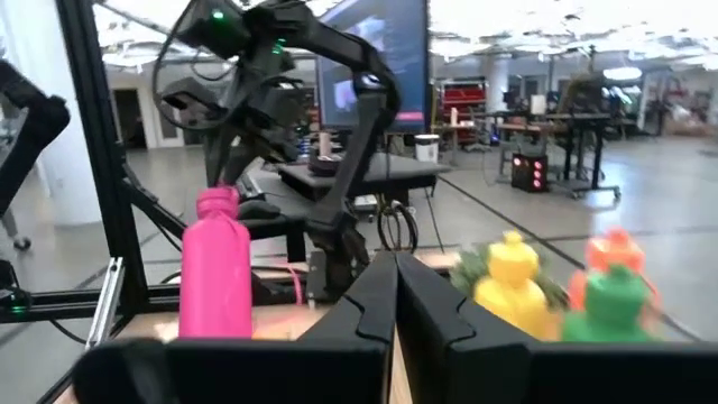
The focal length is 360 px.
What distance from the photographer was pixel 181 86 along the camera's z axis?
1.269ft

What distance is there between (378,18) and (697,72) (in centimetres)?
684.8

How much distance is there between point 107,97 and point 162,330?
0.382 metres

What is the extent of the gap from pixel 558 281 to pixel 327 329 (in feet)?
9.327

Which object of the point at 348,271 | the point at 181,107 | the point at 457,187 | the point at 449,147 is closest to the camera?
the point at 181,107

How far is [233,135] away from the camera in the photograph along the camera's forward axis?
43.8 centimetres

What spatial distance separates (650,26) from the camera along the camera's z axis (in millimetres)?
5228

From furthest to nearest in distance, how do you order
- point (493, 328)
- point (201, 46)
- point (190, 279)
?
point (201, 46)
point (190, 279)
point (493, 328)

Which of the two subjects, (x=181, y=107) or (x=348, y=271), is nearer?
(x=181, y=107)

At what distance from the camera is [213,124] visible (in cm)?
42.3

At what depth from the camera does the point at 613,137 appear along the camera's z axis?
604.2 cm

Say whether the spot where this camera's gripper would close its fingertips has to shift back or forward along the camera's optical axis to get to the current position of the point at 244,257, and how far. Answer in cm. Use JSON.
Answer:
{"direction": "forward", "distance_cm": 28.9}

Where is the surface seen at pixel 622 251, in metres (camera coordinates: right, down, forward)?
(0.273, 0.050, 0.375)

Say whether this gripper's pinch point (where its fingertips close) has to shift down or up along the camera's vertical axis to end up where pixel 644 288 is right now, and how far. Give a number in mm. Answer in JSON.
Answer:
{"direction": "down", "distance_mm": 52}

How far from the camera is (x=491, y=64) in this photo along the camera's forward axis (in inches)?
219.01

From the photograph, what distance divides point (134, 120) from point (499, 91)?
5.421 metres

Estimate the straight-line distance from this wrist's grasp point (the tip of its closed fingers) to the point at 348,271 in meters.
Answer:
0.566

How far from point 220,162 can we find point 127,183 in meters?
0.259

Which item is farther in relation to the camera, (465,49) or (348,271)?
(465,49)

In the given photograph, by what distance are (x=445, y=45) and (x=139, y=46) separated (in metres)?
4.359

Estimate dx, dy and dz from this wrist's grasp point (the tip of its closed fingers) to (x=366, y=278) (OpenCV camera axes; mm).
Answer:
(-9, -1, -25)

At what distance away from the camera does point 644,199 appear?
4120 mm

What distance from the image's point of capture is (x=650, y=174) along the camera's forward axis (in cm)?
522.1

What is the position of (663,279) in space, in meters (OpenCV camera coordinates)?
(2.040, 0.508, 2.420)

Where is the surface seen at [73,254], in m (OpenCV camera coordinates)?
(-2.587, 0.453, 3.267)

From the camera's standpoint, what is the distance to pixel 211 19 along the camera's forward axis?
41.1 cm

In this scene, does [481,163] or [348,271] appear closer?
[348,271]
